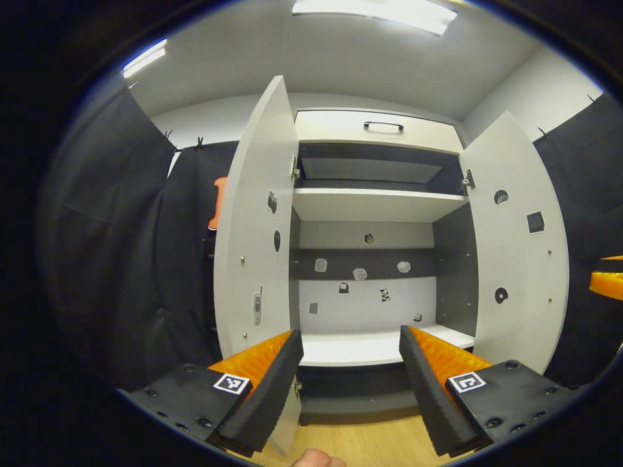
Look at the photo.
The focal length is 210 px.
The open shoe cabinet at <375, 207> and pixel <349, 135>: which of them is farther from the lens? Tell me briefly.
The more distant is the open shoe cabinet at <375, 207>.

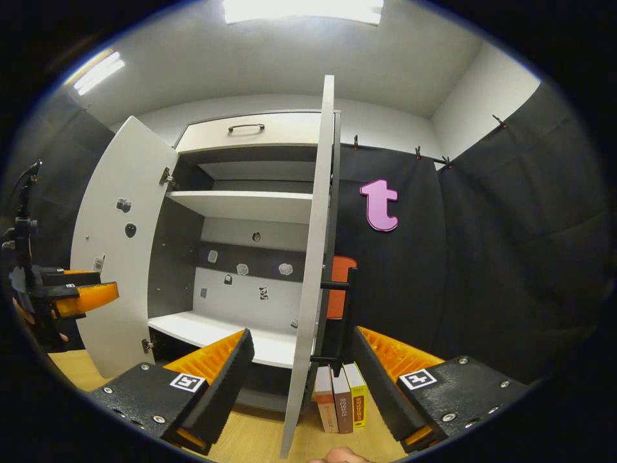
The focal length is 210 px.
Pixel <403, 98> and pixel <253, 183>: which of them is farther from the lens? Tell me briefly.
The more distant is pixel <403, 98>.

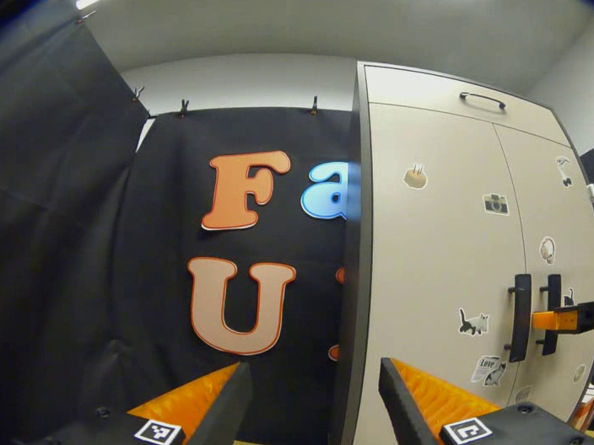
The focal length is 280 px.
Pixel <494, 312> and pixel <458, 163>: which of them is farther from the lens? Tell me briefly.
The more distant is pixel <458, 163>.

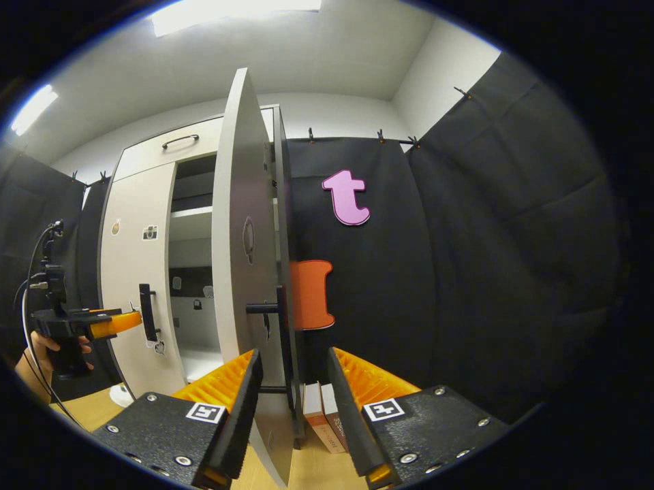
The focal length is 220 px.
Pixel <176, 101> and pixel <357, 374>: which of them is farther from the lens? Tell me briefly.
The more distant is pixel <176, 101>.

